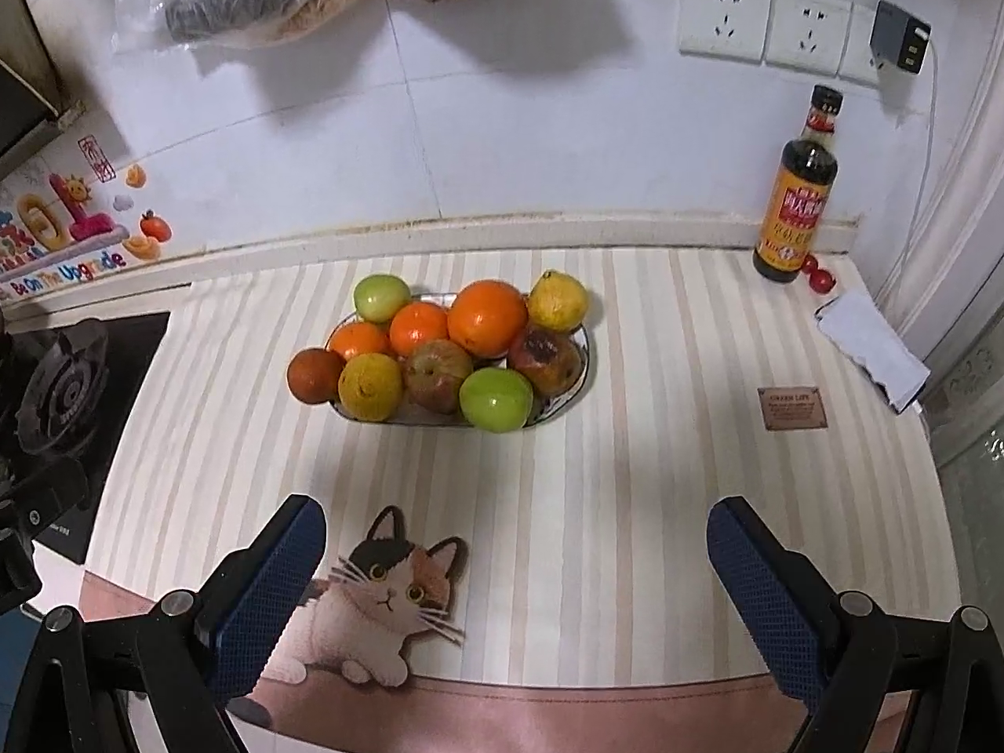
depth reading for the yellow fruit at (558, 300): 0.44 metres
width (the green fruit at (380, 296)): 0.06 metres
the green apple at (498, 399) grip opening: 0.06 metres
